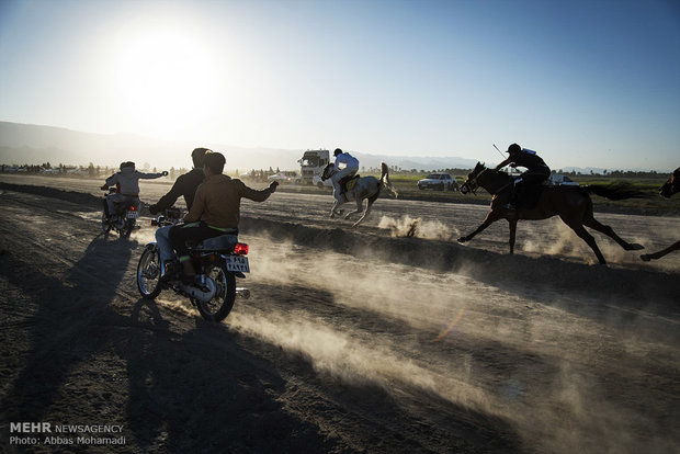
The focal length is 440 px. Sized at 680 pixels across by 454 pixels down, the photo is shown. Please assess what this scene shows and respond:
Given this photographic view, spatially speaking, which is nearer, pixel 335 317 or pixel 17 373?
pixel 17 373

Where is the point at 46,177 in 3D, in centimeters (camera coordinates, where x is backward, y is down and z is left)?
(-5969, -673, 3956)

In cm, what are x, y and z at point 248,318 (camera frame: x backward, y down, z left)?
(-547, 113, 113)

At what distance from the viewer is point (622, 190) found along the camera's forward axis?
945 cm

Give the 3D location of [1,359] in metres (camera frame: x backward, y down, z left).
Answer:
(-3.99, 1.19, 3.05)

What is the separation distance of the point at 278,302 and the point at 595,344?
395 cm

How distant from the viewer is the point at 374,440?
119 inches

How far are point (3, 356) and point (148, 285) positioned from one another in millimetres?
2290

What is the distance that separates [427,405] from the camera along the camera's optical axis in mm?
3486

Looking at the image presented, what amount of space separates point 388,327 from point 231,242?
2.13m

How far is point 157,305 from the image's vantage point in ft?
19.4

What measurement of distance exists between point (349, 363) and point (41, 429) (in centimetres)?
242

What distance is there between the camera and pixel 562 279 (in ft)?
26.3

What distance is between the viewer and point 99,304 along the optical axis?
18.9 feet

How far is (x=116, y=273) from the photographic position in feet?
25.0

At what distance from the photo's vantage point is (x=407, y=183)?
62750 mm

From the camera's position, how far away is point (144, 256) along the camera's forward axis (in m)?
6.23

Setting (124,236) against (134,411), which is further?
(124,236)

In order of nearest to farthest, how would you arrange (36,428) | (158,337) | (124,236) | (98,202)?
(36,428) → (158,337) → (124,236) → (98,202)

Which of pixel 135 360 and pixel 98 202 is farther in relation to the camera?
pixel 98 202

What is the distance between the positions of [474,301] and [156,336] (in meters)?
4.47

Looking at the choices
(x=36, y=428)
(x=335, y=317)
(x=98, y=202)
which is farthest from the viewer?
(x=98, y=202)

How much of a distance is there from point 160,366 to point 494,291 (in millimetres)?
5395
